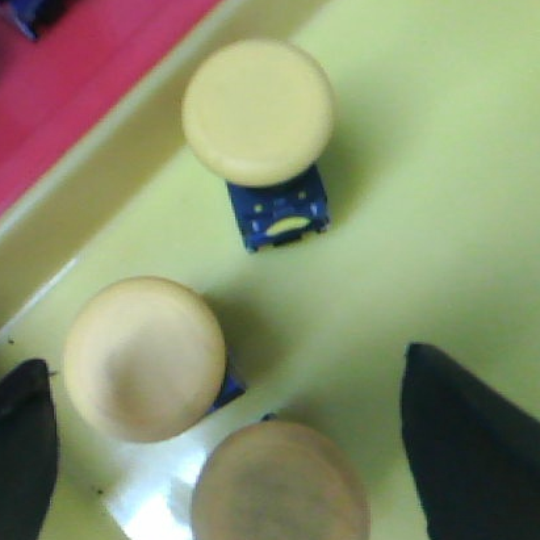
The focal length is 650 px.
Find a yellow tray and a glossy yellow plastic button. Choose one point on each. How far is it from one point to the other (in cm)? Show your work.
Yellow tray: at (480, 50), depth ≈ 23.8 cm
Glossy yellow plastic button: at (279, 490), depth ≈ 14.5 cm
Offset across the image ≈ 14.7 cm
Depth offset = 23.8 − 14.5 = 9.3 cm
Distance = √(offset across the image² + depth offset²) = √(14.7² + 9.3²) = 17.4 cm
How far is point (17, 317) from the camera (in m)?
0.235
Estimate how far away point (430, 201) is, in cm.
22.5
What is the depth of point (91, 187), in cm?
22.6
